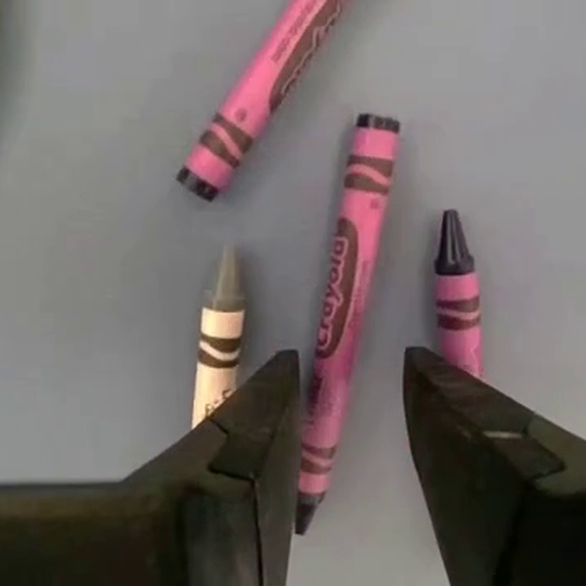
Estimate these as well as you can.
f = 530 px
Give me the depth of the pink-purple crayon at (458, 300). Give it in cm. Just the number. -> 10.7
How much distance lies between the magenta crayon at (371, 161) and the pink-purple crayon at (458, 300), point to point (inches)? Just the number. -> 1.3
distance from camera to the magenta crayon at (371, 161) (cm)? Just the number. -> 10.1
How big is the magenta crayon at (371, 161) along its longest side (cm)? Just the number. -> 9.2
